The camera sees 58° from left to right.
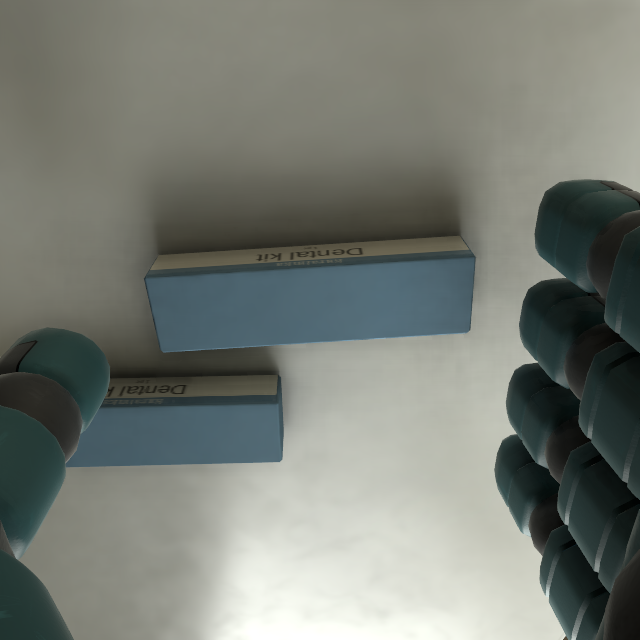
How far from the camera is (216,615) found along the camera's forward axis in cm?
30.2

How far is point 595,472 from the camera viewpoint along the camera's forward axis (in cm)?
13.5

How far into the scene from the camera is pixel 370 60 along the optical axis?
0.581 ft

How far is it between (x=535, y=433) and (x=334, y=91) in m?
0.120

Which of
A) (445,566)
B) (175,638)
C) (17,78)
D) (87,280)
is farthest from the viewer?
(175,638)

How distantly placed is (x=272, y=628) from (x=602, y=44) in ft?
1.002

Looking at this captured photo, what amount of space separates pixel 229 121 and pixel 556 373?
0.410 feet

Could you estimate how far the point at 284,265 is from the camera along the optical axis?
189 mm

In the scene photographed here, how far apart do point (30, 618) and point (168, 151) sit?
5.64 inches

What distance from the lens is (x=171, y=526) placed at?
0.270m

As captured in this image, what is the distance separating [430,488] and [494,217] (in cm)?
12.9

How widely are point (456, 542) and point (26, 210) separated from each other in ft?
0.781

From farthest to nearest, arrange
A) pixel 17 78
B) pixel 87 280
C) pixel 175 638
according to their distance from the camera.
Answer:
pixel 175 638 > pixel 87 280 > pixel 17 78

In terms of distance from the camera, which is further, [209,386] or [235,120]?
[209,386]

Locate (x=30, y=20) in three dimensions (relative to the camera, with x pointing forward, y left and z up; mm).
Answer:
(170, 86, 89)

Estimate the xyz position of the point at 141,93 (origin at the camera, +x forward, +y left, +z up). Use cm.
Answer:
(18.0, 5.6, 7.1)

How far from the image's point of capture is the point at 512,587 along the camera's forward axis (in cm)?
29.7

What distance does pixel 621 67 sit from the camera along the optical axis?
180 mm

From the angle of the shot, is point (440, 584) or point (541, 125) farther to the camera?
point (440, 584)

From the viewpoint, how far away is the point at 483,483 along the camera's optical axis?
26.2 centimetres

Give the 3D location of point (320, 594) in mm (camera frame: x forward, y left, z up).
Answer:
(296, 0, -142)

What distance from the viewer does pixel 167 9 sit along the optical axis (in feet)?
0.556

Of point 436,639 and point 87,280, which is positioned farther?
point 436,639
